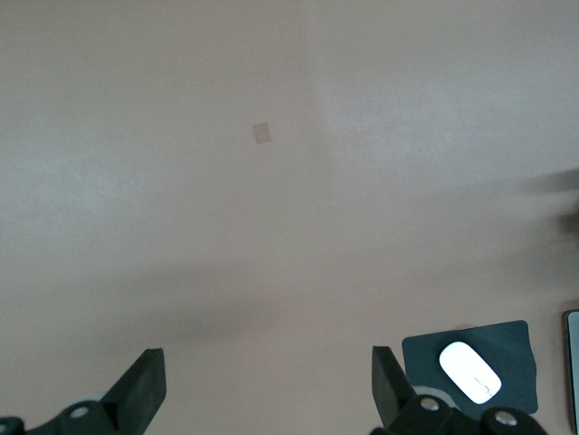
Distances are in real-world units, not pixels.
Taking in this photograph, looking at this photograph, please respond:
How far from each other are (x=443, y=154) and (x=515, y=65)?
170mm

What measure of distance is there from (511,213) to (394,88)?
0.27 meters

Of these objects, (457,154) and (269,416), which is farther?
(269,416)

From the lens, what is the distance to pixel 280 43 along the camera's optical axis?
526 millimetres

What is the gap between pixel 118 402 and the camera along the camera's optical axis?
114mm

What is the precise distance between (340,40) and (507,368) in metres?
0.58

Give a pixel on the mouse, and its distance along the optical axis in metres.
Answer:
[470,374], 0.544 metres

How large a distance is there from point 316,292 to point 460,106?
0.36 meters

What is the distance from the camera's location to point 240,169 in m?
0.54

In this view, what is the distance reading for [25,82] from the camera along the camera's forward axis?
53.2cm

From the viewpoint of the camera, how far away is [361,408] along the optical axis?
1.881 feet

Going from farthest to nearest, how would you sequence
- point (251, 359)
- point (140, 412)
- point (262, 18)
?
point (251, 359) > point (262, 18) > point (140, 412)

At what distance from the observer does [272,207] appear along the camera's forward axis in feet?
1.80

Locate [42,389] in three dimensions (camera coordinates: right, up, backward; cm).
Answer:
(-41.0, -27.5, -57.2)

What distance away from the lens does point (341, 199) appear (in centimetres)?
54.6

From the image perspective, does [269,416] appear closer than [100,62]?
No

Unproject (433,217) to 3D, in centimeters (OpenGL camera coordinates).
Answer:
(22.2, 0.7, -54.8)

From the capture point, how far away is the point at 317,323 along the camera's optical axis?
0.56m
